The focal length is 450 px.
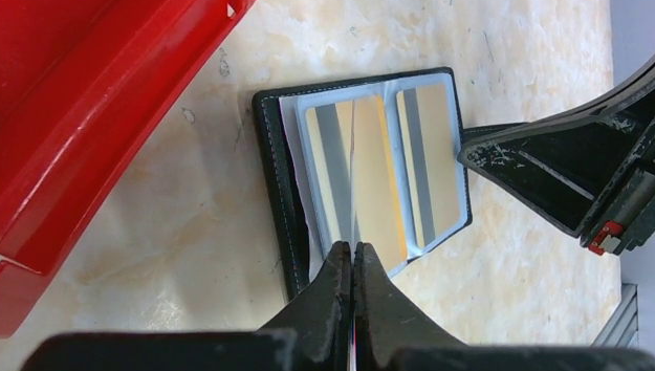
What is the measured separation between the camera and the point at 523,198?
0.828 ft

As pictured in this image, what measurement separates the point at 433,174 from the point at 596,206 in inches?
3.41

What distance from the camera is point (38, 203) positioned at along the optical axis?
0.097 metres

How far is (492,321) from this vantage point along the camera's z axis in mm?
333

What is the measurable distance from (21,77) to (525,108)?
0.357 metres

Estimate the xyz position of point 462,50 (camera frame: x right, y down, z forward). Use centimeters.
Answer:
(9.2, -9.1, 30.2)

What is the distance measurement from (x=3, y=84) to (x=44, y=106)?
3.1 cm

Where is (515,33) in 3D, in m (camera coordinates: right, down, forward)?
(0.153, -0.124, 0.361)

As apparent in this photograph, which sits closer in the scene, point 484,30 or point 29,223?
point 29,223

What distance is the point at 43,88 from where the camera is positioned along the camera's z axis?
117mm

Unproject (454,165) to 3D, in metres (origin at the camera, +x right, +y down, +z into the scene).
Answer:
(0.078, -0.012, 0.273)

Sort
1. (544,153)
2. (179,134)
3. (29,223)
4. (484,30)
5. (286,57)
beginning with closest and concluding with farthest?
(29,223) < (179,134) < (286,57) < (544,153) < (484,30)

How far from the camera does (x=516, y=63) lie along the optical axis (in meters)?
0.364

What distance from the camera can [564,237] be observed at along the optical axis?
17.66 inches

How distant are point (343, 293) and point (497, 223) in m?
0.273

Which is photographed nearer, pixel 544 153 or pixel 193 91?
pixel 193 91

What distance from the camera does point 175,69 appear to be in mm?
127

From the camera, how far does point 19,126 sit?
10.6 centimetres

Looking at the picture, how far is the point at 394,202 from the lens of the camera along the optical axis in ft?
0.748

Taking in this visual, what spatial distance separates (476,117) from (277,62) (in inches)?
6.91

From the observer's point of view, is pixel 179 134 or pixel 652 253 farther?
pixel 652 253

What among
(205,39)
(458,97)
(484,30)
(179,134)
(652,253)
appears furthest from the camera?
(652,253)

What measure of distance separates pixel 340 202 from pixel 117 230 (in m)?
0.089
